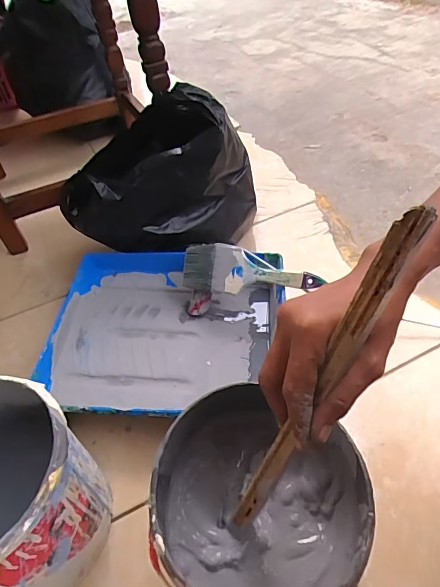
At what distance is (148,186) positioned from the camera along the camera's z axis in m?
0.626

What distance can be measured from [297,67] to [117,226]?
159.6 centimetres

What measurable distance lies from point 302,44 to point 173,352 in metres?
2.119

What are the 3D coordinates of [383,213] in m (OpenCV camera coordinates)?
(0.435, -0.211, 1.094)

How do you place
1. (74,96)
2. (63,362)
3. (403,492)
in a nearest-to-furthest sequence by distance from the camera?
(403,492) → (63,362) → (74,96)

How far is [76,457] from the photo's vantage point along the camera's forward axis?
1.353 ft

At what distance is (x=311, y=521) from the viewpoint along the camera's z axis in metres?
0.368

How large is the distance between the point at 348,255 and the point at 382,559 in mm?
502

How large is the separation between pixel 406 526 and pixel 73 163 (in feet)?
3.473

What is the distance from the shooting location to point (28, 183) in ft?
3.498

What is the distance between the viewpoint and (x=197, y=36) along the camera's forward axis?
2217 millimetres

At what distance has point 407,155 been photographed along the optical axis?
4.131ft

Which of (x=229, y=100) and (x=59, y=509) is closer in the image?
(x=59, y=509)

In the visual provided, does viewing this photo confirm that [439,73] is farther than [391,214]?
Yes

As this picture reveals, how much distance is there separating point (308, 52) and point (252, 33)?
1.419 feet

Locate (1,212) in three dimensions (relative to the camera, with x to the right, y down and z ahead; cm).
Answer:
(-41.1, -15.3, 77.7)

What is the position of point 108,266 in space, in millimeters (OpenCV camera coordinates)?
(-194, -47, 717)

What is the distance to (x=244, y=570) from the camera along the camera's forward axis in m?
0.352

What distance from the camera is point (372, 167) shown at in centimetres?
122.4

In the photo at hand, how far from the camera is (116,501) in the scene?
509 mm

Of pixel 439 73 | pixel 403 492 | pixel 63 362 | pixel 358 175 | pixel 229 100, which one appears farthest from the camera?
pixel 439 73

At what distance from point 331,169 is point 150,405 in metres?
0.961

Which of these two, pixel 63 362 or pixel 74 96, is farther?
pixel 74 96
